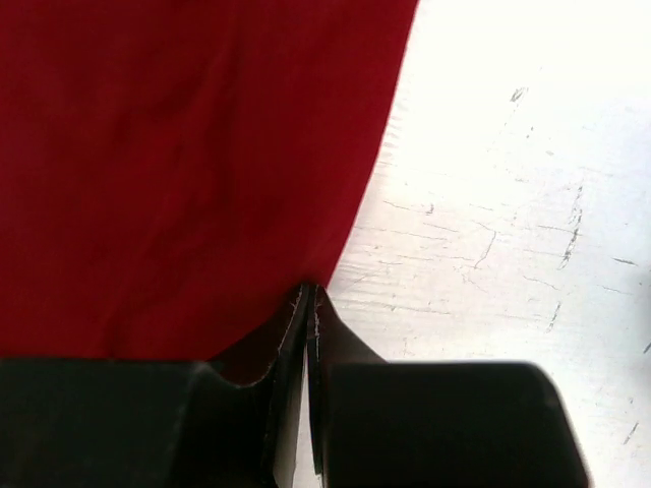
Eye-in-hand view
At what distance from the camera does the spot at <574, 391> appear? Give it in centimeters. It's roughly 20.2 cm from the lens.
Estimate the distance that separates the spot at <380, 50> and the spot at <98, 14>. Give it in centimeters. Approximately 8.3 cm.
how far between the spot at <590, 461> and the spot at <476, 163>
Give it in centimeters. Straight line: 19.4 cm.
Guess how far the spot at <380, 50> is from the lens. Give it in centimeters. Roughly 12.7 cm.
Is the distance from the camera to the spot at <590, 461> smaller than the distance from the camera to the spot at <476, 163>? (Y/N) N
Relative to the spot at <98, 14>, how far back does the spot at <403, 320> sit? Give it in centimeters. The spot at <403, 320> is farther by 5.9 cm.
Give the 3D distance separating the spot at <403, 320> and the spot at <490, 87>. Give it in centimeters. 9.5 cm
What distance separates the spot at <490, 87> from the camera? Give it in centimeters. That's 14.0 cm.
